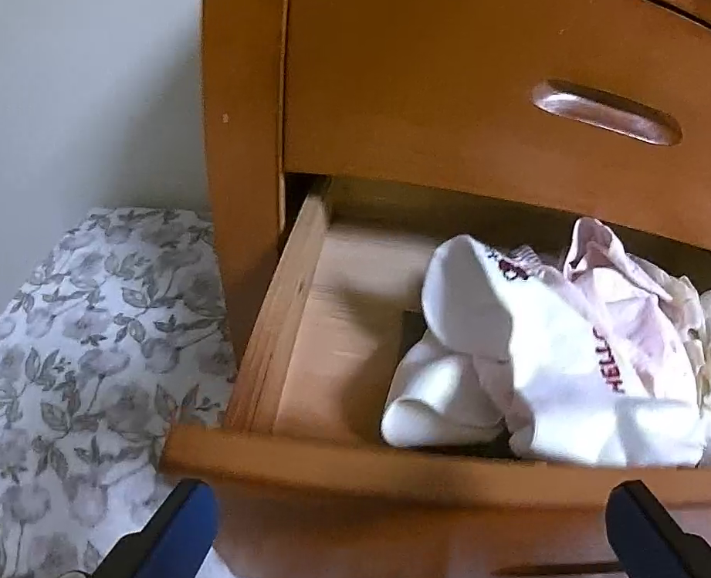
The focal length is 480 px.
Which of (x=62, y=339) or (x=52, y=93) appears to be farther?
(x=52, y=93)

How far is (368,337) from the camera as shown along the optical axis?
323mm

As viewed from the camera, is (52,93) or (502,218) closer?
(502,218)

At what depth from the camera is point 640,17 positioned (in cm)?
18.9

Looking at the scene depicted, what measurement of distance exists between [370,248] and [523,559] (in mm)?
277

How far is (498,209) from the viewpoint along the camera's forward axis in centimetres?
40.7

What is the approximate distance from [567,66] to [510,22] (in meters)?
0.040

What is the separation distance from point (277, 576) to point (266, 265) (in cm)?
20.2

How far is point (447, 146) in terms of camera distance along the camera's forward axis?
26.3 cm

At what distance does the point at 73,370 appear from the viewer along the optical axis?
1.609ft

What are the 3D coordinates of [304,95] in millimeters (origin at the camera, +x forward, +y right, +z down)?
(252, -31, -110)

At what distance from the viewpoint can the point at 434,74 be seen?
0.772 ft

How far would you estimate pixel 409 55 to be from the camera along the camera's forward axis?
229mm

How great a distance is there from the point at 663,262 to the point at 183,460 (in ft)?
1.522

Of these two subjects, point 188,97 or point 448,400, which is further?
point 188,97

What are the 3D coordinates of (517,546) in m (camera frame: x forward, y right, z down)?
(0.161, 0.064, 0.103)

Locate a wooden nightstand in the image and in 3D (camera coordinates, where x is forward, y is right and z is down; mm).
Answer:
(533, 75), at (226, 93, -120)

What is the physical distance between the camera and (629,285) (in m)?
0.264
